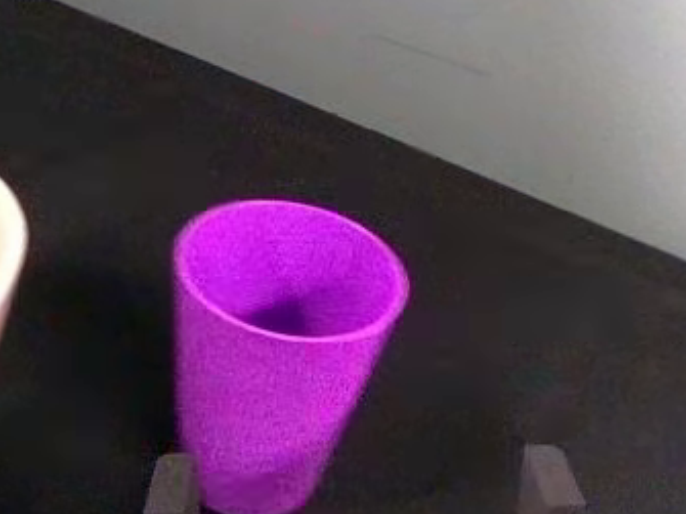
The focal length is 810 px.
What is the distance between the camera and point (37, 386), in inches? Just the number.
11.0

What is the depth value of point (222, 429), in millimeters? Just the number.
227

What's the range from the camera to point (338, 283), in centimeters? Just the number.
25.4

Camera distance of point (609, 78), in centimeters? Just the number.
70.5

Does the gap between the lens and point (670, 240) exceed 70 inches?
no

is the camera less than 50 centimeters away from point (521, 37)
no

